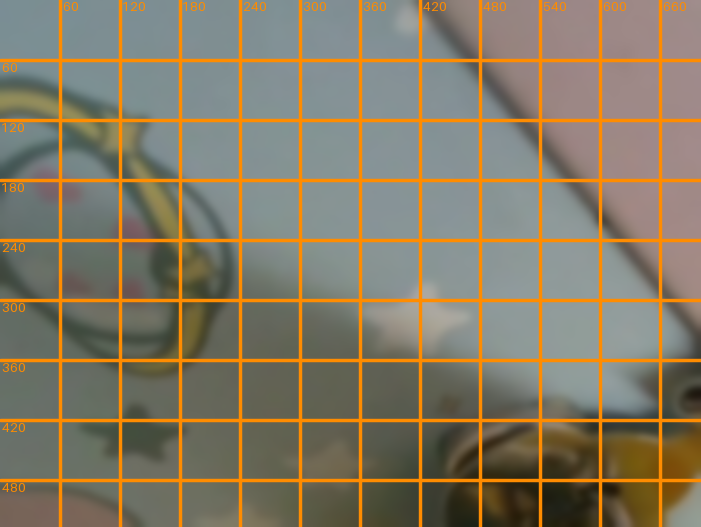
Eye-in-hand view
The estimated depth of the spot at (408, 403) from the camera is 0.075 metres.
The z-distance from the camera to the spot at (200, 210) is 0.062 metres.
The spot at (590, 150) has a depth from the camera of 0.060 metres.
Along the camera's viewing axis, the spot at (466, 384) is 0.074 metres out.
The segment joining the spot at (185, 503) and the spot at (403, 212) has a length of 0.035 metres.
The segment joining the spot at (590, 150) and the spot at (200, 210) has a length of 0.024 metres.
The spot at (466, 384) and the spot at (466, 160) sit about 0.021 metres from each other.
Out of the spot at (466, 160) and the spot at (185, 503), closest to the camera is the spot at (466, 160).
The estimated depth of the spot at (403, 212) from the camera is 0.063 metres.
